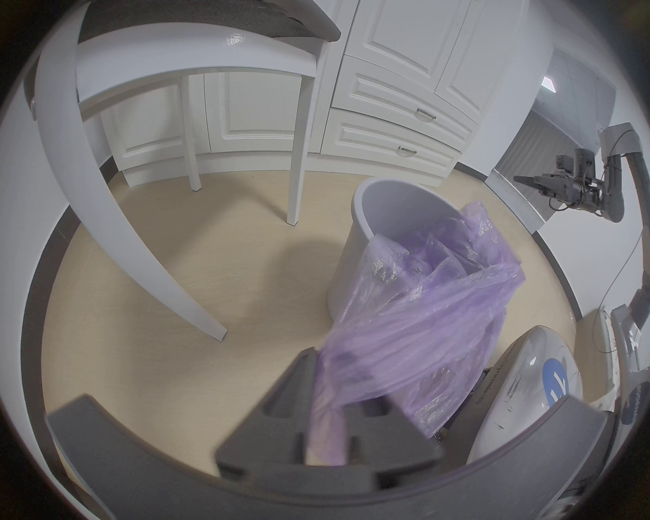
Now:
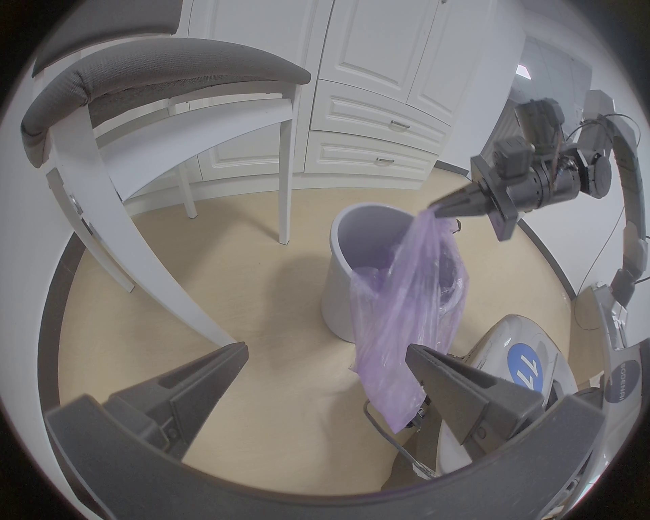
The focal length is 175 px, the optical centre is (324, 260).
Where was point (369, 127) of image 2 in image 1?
[394, 112]
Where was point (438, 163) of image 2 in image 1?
[458, 164]
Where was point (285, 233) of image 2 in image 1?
[294, 213]
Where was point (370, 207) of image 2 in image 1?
[398, 184]
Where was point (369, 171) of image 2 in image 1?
[389, 160]
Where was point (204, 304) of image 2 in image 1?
[195, 282]
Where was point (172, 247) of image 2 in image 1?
[171, 218]
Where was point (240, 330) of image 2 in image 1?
[231, 315]
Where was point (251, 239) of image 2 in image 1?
[256, 216]
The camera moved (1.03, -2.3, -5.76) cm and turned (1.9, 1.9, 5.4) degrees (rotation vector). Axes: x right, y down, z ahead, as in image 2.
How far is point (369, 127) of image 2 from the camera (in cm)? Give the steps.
Same point in image 1: (394, 112)
Lens distortion: too large to triangulate
Estimated depth ~ 60.1 cm
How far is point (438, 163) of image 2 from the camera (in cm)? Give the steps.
Same point in image 1: (458, 164)
Lens distortion: too large to triangulate
Estimated depth ~ 158.7 cm
